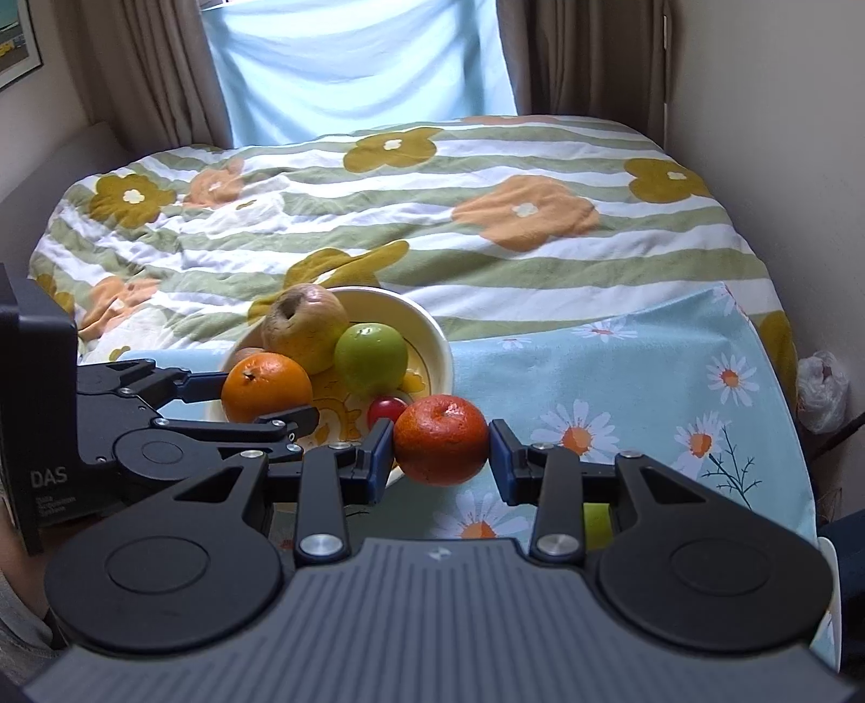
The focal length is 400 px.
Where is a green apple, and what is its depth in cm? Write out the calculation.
Location: (371, 355)
Edges: (333, 359), (407, 359)
Size in pixels = 407 - 333 = 74 px
True size ≈ 5.3 cm
Depth = focal length * true size / size in pixels = 400 * 5.3 / 74 = 28.6 cm
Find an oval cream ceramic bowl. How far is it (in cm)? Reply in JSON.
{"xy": [344, 413], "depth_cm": 29.4}
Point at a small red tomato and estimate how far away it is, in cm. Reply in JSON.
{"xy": [385, 406], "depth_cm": 26.6}
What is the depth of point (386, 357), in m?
0.28
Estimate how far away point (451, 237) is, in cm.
70.3
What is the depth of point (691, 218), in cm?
65.0
